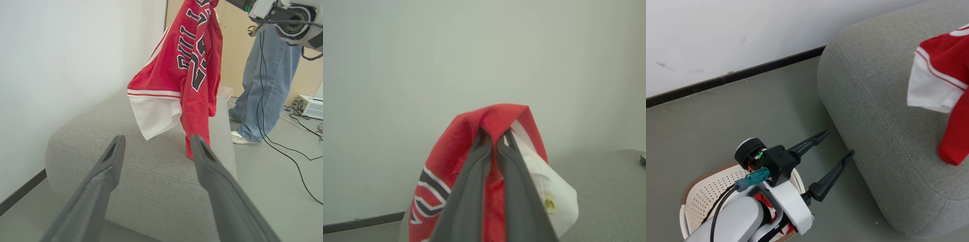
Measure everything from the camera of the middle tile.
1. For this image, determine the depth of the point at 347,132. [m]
Estimated at 0.629 meters.
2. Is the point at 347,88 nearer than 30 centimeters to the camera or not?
No.
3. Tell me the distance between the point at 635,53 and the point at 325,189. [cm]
My estimate is 154.7 centimeters.
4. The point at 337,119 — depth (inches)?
The point at 337,119 sits about 24.0 inches away.
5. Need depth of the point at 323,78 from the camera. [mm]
Looks like 570 millimeters.
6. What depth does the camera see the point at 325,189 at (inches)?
About 25.9 inches from the camera.
